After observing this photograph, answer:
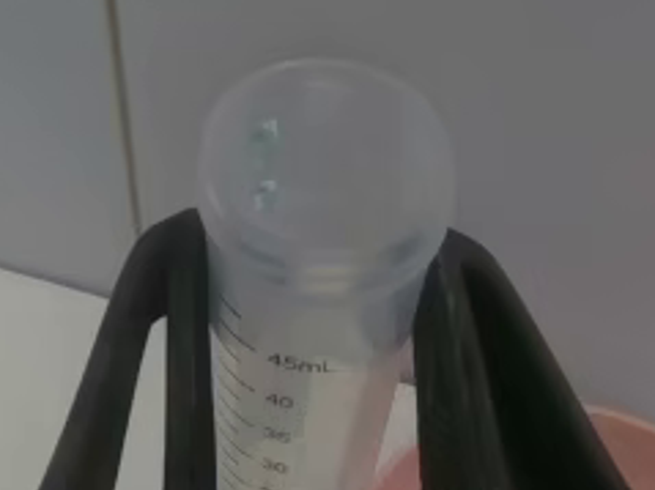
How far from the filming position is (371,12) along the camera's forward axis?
11.79 inches

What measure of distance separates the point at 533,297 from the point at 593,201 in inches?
2.11

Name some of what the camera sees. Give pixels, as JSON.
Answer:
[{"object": "clear graduated test tube", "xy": [297, 417]}]

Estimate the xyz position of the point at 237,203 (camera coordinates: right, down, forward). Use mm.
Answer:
(-12, -5, 112)

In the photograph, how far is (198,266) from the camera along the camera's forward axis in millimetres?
116

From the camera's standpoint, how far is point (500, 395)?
0.10 m

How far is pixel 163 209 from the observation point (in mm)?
391

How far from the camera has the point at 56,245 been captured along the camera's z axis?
431 mm

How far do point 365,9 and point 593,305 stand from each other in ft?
0.49

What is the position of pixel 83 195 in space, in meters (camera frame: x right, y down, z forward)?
(-0.112, -0.023, 0.400)

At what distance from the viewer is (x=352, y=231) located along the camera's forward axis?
113mm

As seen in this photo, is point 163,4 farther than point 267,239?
Yes

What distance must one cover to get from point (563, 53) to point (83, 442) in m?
0.24

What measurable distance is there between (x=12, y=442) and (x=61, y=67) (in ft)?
0.54

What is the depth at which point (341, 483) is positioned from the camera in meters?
0.14

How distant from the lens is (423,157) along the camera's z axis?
0.12 metres

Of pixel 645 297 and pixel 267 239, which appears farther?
pixel 645 297

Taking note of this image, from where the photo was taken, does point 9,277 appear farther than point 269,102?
Yes
